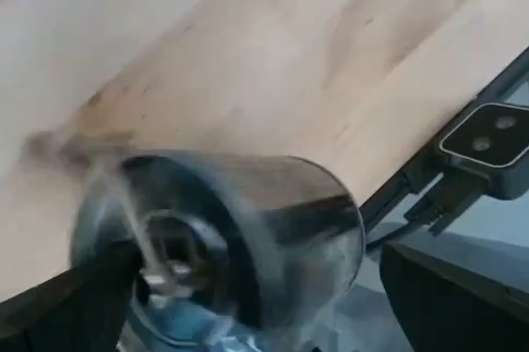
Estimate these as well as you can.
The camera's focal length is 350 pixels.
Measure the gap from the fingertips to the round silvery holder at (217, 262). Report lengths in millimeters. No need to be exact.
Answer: ~14 mm
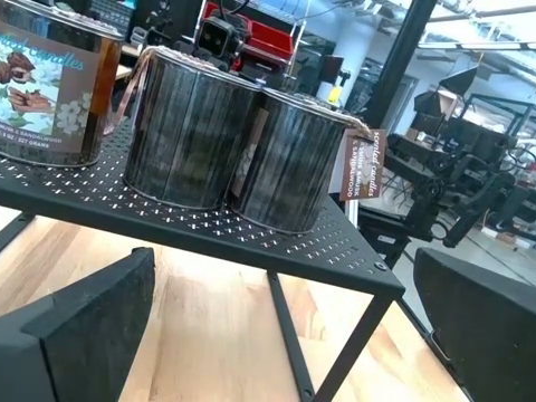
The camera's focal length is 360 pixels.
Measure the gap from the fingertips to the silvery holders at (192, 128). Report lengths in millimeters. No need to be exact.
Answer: ~149 mm
